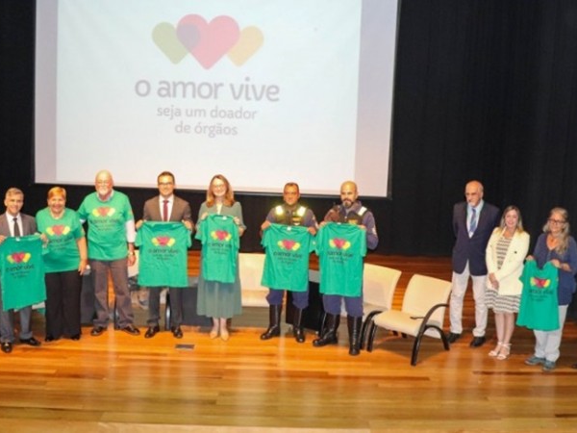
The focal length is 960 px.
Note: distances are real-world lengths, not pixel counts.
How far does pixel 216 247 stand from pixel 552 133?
456 cm

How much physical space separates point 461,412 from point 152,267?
3258 millimetres

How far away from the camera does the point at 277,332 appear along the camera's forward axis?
9292 millimetres

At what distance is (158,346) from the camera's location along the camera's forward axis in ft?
29.1

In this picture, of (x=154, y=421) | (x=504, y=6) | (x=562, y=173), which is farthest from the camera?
(x=504, y=6)

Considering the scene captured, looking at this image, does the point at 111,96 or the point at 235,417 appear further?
the point at 111,96

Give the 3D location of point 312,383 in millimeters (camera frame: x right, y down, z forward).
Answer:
(195, 1383, 7983)

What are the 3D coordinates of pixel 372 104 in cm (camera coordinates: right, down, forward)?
(110, -147, 1260)

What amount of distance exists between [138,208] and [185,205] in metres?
4.38

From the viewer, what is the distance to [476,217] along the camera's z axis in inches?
355

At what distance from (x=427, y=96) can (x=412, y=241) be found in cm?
204

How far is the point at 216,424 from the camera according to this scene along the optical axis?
7044 millimetres

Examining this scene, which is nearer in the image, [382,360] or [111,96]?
[382,360]

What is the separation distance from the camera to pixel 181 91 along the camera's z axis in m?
12.5

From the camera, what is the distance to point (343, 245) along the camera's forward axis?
8.85 meters

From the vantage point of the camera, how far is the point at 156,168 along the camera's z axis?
12690 mm

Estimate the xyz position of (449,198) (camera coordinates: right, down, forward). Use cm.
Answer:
(226, -25, 1343)

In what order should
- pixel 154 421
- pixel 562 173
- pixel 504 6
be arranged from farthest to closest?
pixel 504 6, pixel 562 173, pixel 154 421

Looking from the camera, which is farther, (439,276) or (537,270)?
(439,276)

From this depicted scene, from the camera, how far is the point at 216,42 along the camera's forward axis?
12.4 meters

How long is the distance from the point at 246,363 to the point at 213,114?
15.9ft

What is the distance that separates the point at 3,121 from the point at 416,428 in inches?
333

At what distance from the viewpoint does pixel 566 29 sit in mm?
10906
